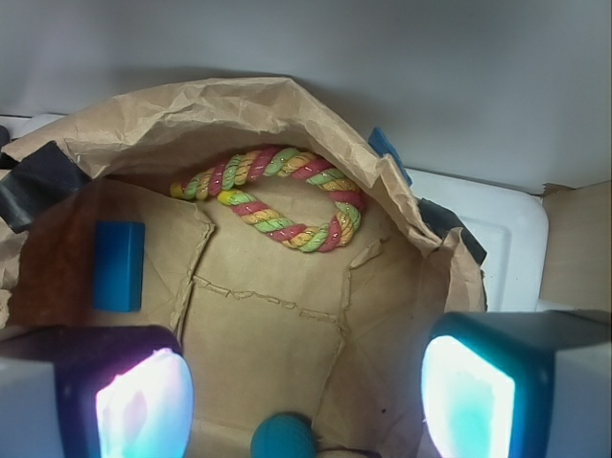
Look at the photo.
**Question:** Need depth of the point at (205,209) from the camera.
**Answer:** 0.224 m.

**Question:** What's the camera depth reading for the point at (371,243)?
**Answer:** 0.203 m.

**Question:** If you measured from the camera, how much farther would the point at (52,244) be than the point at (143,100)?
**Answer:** 0.075 m.

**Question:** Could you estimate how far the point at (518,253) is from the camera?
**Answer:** 0.222 m.

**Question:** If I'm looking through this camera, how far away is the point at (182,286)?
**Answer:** 0.214 m.

